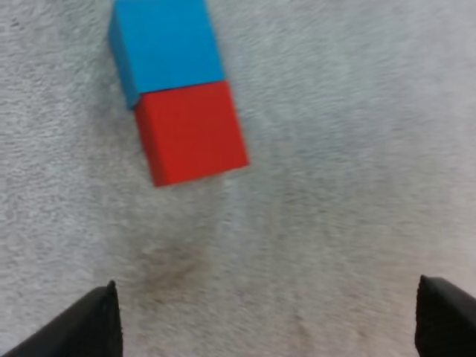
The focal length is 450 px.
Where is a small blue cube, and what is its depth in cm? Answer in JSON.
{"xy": [162, 42], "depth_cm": 18.2}
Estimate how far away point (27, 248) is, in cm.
19.8
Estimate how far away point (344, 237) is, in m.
0.25
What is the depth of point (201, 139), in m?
0.19
